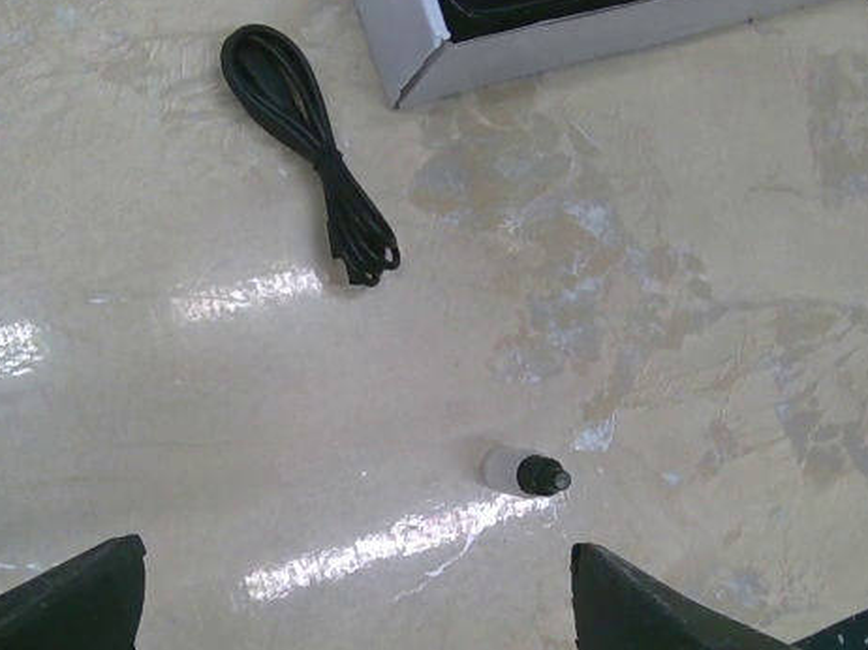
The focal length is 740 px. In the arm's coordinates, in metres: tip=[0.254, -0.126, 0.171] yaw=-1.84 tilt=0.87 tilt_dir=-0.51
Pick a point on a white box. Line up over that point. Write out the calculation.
White box: pixel (423, 66)
Spot straight below the gripper: (266, 486)
Offset right in the picture ≈ 0.051 m
Offset up in the picture ≈ 0.159 m
Picture right, in the arm's axes = (cos(yaw), sin(yaw)) = (cos(-1.84), sin(-1.84)) = (-0.266, -0.964)
Picture up, in the arm's axes = (-sin(yaw), cos(yaw)) = (0.964, -0.266)
Move = offset right * picture right + offset up * picture up = 0.051 * (-0.266, -0.964) + 0.159 * (0.964, -0.266) = (0.140, -0.091) m
New position = tip + move = (0.254, -0.126) + (0.140, -0.091) = (0.394, -0.217) m
Length of the move = sqrt(0.140^2 + (-0.091)^2) = 0.167 m
Already lined up (within 0.02 m)? 0.167 >= 0.02, so no
